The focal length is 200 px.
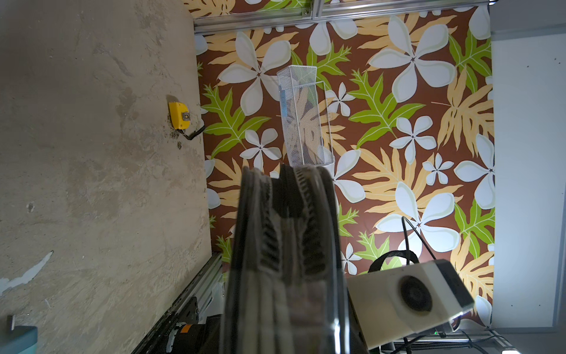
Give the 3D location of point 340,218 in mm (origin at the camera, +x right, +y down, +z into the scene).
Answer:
(204, 139, 678)

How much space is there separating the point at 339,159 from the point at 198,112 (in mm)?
470

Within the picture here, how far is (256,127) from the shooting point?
68.8 cm

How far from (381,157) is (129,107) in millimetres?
678

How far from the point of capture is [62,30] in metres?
0.248

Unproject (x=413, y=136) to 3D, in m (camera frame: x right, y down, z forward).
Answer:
(0.436, -0.119, 0.652)

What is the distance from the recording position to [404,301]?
140 millimetres

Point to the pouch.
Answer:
(284, 245)

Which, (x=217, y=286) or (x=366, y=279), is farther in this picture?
(x=217, y=286)

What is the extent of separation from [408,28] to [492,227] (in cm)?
67.2

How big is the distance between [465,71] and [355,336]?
886 mm

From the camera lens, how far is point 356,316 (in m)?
0.154

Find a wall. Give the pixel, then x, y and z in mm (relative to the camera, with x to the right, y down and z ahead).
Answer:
[398, 122], at (386, -161, 653)

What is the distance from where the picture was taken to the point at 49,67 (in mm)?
231

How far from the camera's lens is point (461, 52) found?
63.7 cm

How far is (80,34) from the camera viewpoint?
270 millimetres

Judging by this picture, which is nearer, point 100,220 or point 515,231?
point 100,220

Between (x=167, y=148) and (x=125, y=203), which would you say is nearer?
(x=125, y=203)

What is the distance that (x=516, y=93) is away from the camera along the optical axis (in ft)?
2.084
